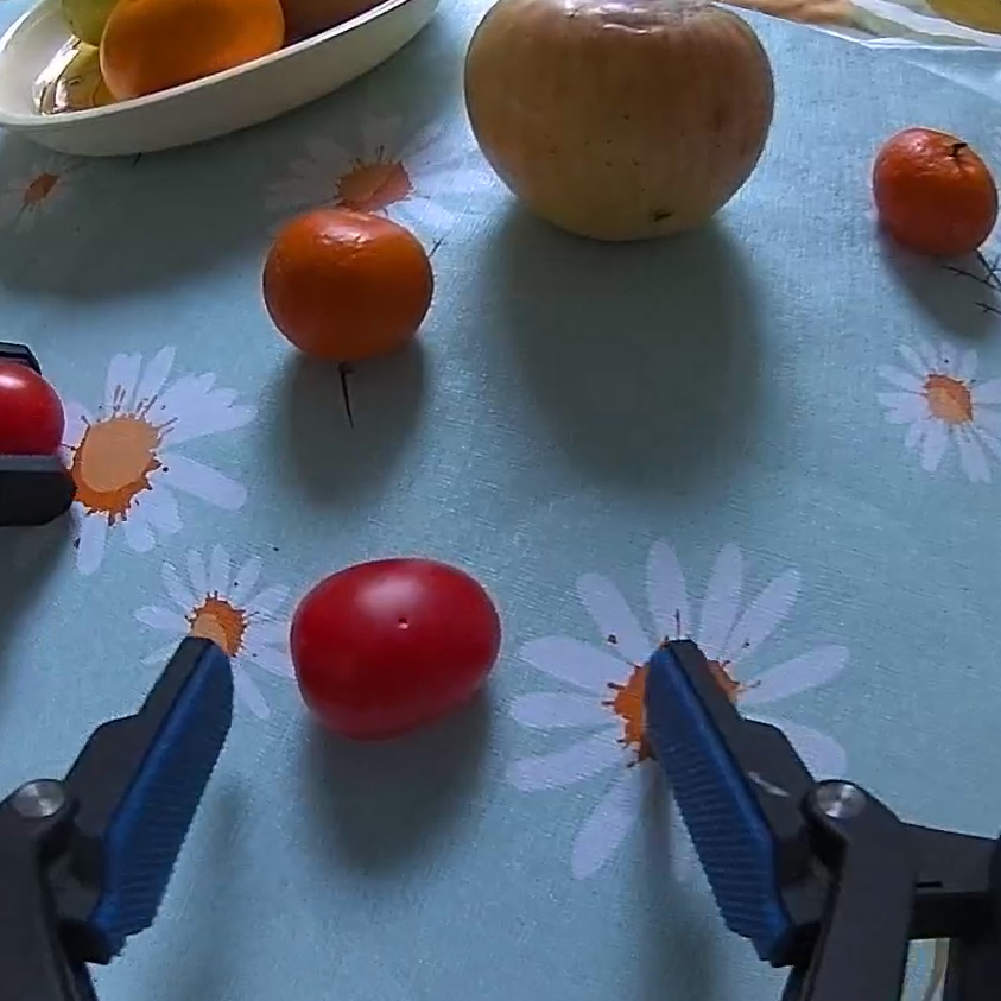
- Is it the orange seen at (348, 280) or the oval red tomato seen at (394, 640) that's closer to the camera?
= oval red tomato
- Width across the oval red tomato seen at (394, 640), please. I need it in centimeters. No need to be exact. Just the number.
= 3
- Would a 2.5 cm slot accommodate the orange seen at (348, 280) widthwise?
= no
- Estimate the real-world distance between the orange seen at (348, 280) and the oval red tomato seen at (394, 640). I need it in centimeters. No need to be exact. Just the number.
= 7
